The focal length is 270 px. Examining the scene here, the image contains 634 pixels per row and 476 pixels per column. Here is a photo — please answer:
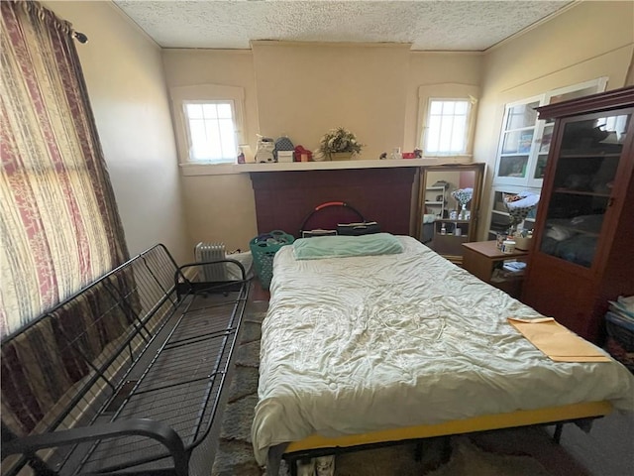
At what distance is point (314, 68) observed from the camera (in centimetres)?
288

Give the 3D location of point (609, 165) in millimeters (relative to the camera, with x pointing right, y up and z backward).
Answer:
(1901, 473, -1752)

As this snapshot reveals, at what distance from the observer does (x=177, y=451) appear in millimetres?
877

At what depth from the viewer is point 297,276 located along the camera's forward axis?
196 centimetres

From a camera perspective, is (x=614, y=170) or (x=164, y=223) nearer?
(x=614, y=170)

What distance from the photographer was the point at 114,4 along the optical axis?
79.6 inches

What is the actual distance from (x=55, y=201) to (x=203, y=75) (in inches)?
90.4

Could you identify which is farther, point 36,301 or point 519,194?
point 519,194

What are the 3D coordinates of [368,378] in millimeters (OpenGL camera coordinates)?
(193, -530, -1020)

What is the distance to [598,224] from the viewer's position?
5.92 ft

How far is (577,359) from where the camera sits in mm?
1075

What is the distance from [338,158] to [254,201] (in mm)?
1161

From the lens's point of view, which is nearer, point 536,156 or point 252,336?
point 252,336

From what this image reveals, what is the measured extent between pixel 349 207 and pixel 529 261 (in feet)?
5.81

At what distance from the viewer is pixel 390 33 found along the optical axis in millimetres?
2645

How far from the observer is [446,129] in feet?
11.2

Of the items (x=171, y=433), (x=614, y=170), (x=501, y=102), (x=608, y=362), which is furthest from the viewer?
(x=501, y=102)

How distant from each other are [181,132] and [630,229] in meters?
3.91

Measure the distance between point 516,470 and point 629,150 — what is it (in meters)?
1.82

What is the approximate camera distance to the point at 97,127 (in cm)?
173

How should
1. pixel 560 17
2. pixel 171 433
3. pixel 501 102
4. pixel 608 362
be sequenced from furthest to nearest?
1. pixel 501 102
2. pixel 560 17
3. pixel 608 362
4. pixel 171 433

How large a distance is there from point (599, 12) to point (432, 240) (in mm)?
2386

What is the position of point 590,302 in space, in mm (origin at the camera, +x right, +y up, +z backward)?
(1821, -431, -1794)
